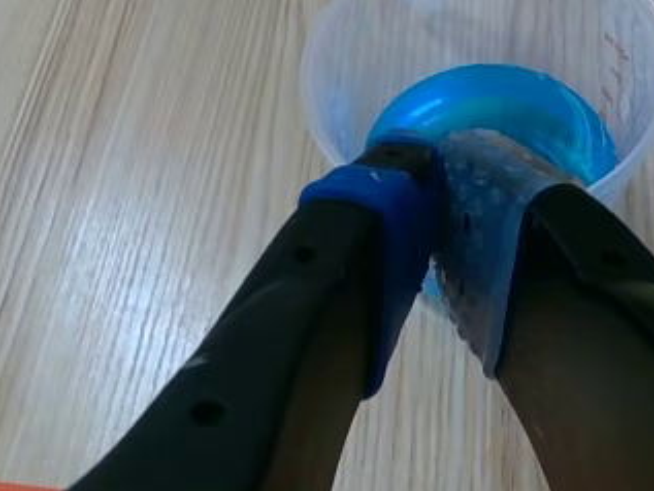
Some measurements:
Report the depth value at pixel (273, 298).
0.084 m
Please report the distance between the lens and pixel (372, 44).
0.235 m
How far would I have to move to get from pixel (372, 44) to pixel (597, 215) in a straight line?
0.150 m
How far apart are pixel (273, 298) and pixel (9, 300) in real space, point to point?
0.240 m
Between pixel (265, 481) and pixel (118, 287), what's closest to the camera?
Pixel (265, 481)
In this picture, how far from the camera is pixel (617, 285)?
0.084 m
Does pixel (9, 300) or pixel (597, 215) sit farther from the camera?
Pixel (9, 300)
